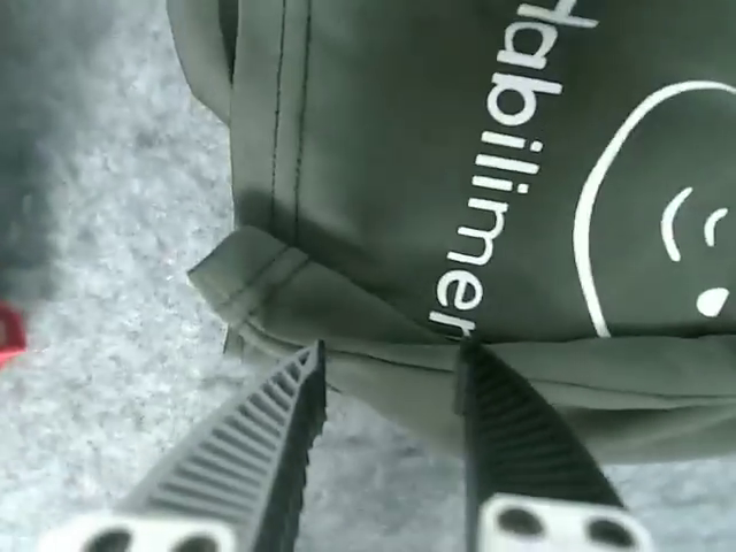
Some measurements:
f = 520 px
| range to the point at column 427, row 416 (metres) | 0.164 |
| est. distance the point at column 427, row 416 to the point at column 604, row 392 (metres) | 0.052 |
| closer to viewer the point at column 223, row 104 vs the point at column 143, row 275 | point at column 223, row 104 |
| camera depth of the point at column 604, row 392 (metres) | 0.154 |
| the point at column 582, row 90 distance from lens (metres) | 0.133 |
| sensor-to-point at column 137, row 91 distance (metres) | 0.132 |
